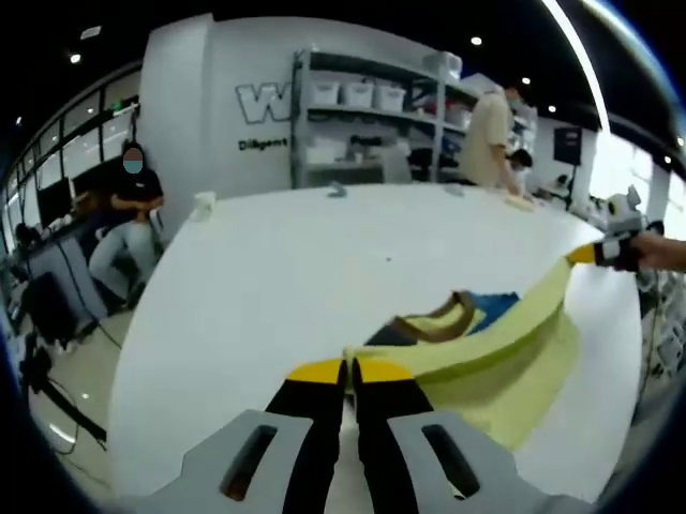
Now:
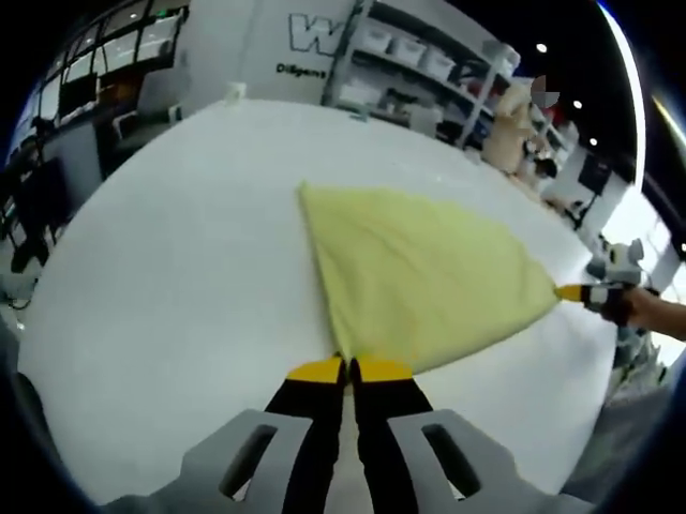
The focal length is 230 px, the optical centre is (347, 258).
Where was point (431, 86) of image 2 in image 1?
[390, 121]
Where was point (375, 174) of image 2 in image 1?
[381, 289]
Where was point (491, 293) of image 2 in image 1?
[518, 392]
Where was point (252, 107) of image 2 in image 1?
[227, 212]
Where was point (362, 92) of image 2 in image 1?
[328, 149]
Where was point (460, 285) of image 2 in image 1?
[490, 404]
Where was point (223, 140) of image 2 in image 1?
[214, 289]
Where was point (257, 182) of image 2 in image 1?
[274, 358]
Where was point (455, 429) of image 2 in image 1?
on the gripper
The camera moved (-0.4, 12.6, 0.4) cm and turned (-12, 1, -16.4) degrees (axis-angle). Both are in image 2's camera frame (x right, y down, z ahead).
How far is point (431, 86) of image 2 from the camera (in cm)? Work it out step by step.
Match in image 1: (390, 121)
Lens distortion: too large to triangulate
Estimated depth ≈ 209.9 cm
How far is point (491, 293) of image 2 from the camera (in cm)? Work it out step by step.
Match in image 1: (518, 392)
Lens distortion: too large to triangulate
Estimated depth ≈ 20.5 cm
